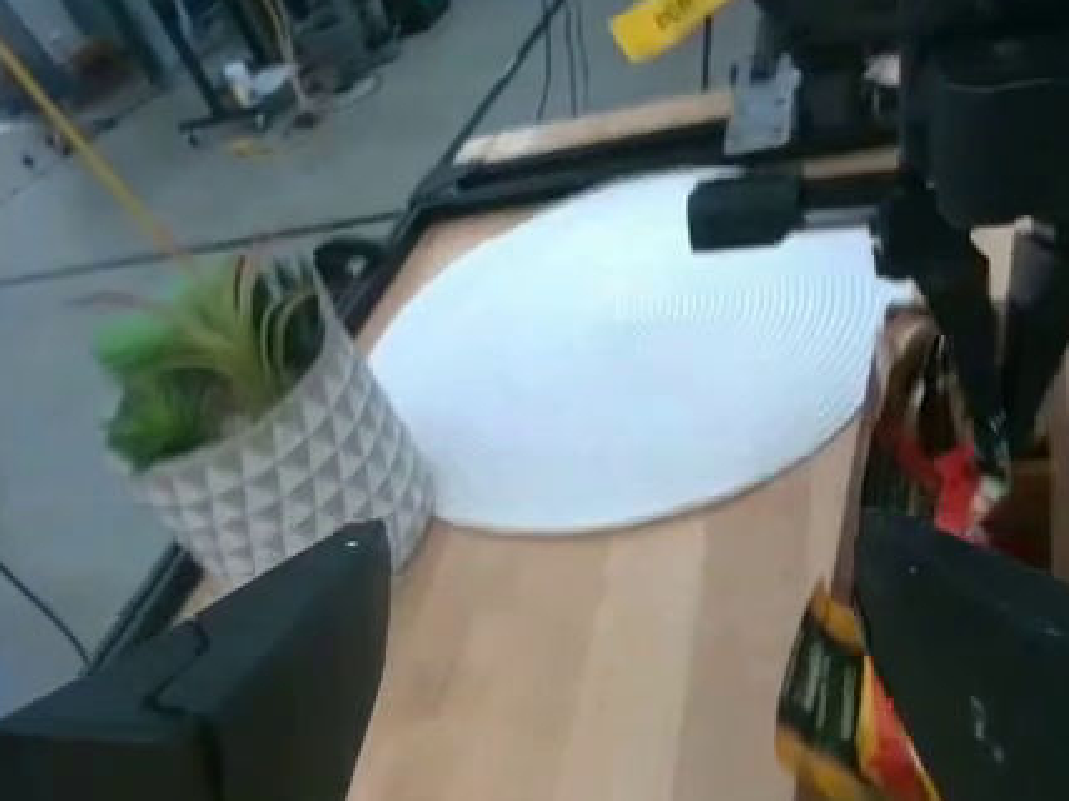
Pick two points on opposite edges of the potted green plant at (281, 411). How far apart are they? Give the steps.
Actual size ~ 11.8 cm
Opposite edges: (141, 492), (364, 364)
Size in pixels = sqrt((364 - 141)**2 + (492 - 364)**2) = 257 px
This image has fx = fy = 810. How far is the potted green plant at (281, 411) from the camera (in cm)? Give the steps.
Depth = focal length * actual size / size in pixels = 810 * 11.8 / 257 = 37.2 cm
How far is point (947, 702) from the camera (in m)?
0.084
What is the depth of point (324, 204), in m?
3.525
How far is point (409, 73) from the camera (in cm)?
464.4
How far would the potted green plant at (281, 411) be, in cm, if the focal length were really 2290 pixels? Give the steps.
Depth = focal length * actual size / size in pixels = 2290 * 11.8 / 257 = 105.1 cm
